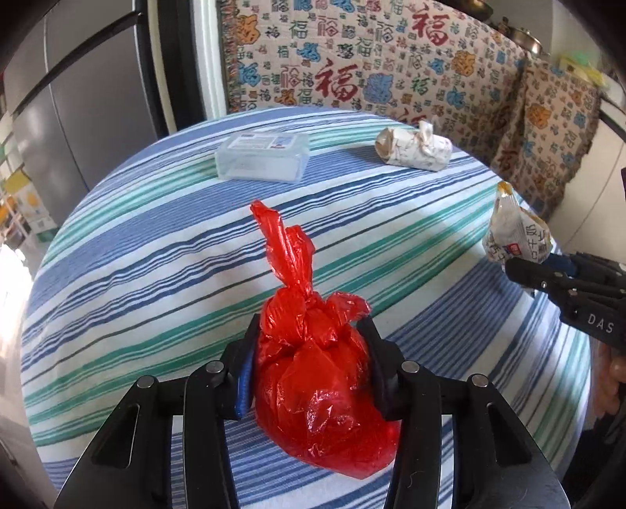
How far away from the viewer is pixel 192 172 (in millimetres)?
216

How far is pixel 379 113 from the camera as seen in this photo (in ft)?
1.83

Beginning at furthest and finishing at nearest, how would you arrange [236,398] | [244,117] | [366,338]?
[244,117]
[366,338]
[236,398]

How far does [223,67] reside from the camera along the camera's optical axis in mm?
413

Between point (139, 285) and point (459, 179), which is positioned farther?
point (459, 179)

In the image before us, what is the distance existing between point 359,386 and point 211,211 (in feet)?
0.53

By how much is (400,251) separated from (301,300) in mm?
96

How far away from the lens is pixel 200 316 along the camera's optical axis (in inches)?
5.14

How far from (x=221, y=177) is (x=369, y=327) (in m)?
0.18

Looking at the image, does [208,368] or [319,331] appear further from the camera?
[319,331]

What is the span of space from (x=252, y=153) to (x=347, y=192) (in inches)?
3.51

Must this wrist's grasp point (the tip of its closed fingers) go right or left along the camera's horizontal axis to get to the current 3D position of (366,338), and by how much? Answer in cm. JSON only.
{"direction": "right", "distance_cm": 2.4}

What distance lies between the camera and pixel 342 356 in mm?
90

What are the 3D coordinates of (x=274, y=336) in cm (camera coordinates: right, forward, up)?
(-1.5, 9.8, -3.2)

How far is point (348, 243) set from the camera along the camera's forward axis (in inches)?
6.70

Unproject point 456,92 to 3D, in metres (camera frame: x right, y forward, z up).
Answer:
(0.428, 0.480, 0.493)

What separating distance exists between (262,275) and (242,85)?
0.56m

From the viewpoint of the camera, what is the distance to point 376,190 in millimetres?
209

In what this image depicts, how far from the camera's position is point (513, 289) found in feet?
0.50

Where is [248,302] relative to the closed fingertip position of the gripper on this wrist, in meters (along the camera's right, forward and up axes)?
(-0.037, 0.008, 0.010)

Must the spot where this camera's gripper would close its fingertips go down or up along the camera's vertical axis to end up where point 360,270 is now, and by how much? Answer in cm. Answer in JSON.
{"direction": "up", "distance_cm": 2.9}

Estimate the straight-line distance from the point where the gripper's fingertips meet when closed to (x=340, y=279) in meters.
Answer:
0.04

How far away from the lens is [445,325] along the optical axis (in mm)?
136

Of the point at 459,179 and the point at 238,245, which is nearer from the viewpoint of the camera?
the point at 238,245

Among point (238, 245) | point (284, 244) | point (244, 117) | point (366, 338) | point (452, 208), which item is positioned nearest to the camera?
point (366, 338)

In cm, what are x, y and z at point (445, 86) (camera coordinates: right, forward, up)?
(38.3, 47.2, 49.5)

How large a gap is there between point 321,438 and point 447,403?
0.149ft
